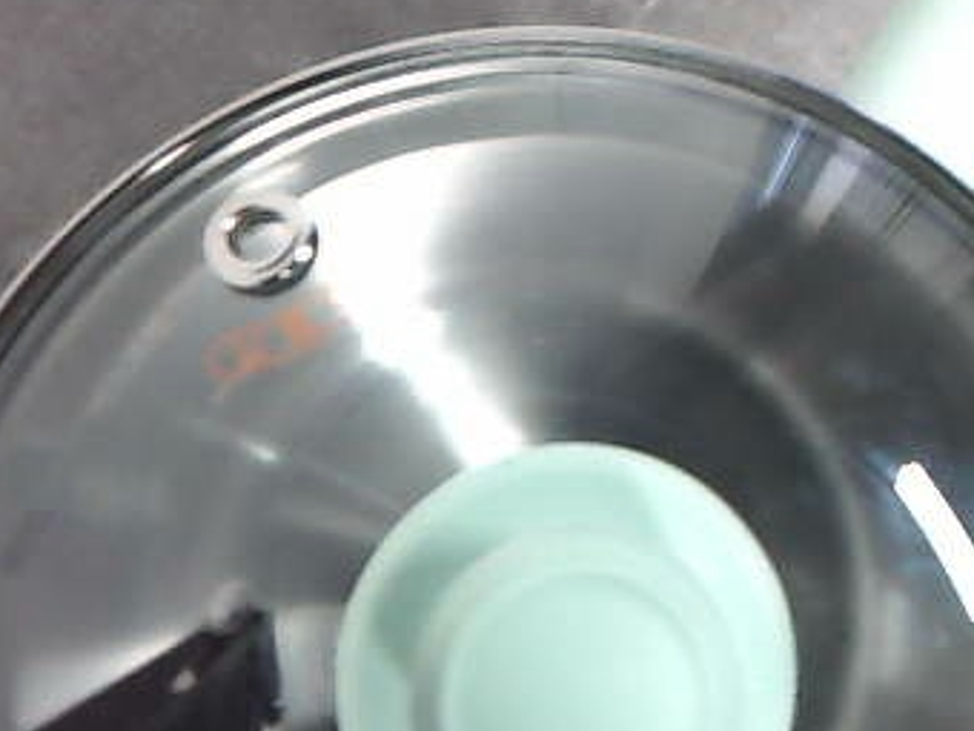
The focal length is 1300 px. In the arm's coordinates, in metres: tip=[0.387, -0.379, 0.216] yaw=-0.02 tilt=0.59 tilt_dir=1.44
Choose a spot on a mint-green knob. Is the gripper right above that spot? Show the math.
Mint-green knob: at (568, 680)
Going straight down, the gripper lands at: (690, 640)
Offset right in the picture ≈ -0.011 m
Offset up in the picture ≈ -0.003 m
Picture right, in the arm's axes = (cos(yaw), sin(yaw)) = (cos(-0.02), sin(-0.02)) = (1.000, -0.020)
Picture up, in the arm's axes = (-sin(yaw), cos(yaw)) = (0.020, 1.000)
Move = offset right × picture right + offset up × picture up = -0.011 × (1.000, -0.020) + (-0.003) × (0.020, 1.000) = (-0.011, -0.003) m
Target = tip + move = (0.387, -0.379) + (-0.011, -0.003) = (0.376, -0.382) m
Distance to move = √((-0.011)² + (-0.003)²) = 0.011 m
Lined up (within 0.02 m)? 0.011 < 0.02, so yes
